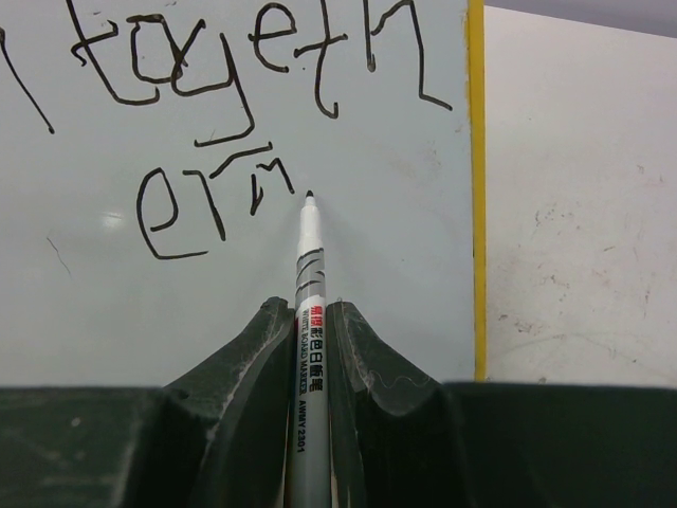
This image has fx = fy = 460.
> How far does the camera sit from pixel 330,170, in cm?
Roughly 19.8 centimeters
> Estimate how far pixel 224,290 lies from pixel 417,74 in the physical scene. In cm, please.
Roughly 12.7 centimeters
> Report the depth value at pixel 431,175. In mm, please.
Roughly 205 millimeters
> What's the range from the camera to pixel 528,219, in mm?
Roughly 352 millimeters
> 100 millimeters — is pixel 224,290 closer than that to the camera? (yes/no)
No
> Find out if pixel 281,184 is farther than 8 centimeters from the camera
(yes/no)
Yes
